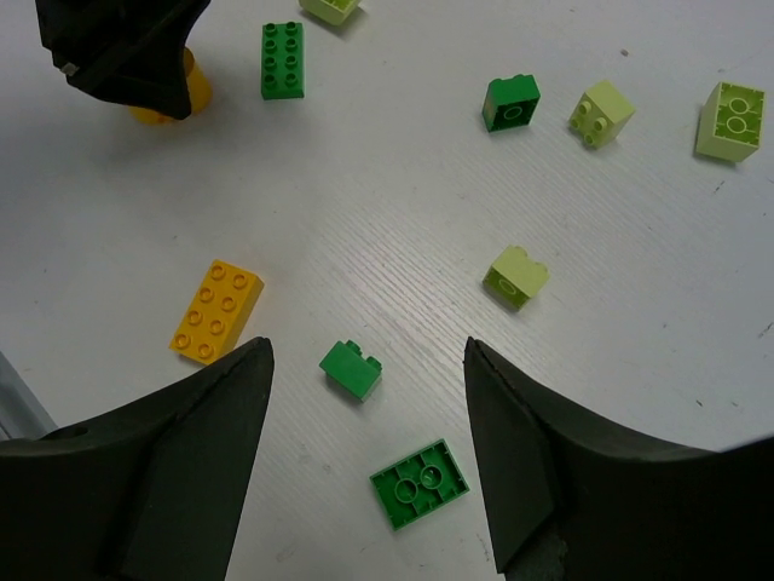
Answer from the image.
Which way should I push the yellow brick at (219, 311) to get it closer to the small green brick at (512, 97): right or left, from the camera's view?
right
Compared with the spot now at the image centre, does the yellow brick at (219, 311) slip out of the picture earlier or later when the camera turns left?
later
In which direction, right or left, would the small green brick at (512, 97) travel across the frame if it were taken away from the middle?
right
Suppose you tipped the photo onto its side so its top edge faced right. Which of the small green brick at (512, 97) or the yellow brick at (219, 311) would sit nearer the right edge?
the small green brick
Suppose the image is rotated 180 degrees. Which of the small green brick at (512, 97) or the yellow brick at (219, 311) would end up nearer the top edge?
the yellow brick
